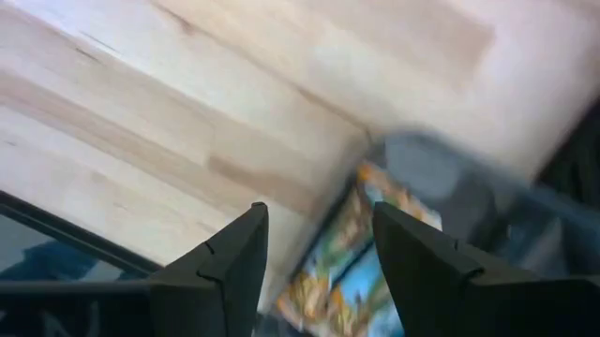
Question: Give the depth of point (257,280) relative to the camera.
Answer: Approx. 3.5 inches

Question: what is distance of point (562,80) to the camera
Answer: Approx. 7.9 inches

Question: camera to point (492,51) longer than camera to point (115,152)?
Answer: No

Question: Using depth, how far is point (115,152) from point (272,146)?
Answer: Approx. 4.8 inches

